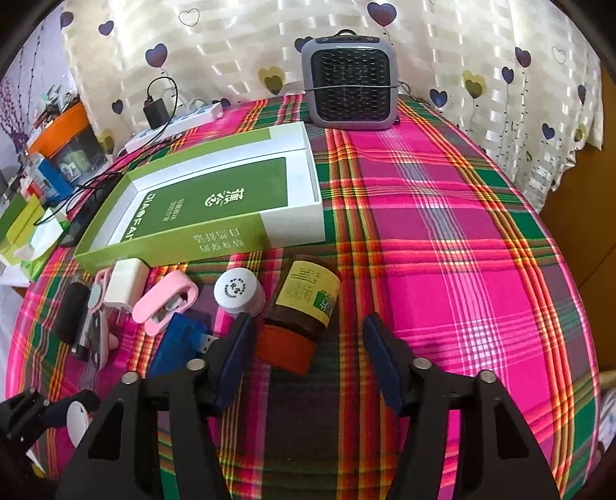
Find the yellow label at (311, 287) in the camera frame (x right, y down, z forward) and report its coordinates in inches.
(0.1, 0.5, 4.3)

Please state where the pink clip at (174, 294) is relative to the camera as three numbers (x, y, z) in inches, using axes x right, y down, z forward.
(-3.2, 0.9, 5.1)

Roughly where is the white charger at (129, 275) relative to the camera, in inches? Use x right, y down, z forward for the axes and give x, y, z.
(-5.3, 0.5, 5.7)

